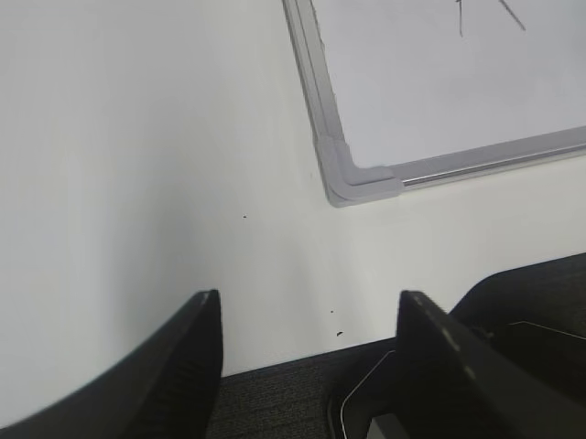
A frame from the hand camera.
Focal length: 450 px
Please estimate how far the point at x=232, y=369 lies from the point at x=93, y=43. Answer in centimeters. about 25.7 cm
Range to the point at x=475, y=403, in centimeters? about 7.1 cm
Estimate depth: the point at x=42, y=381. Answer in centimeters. about 28.8 cm
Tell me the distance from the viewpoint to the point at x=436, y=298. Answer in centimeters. about 29.5 cm
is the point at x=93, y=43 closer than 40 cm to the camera yes
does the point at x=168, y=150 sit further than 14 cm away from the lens yes
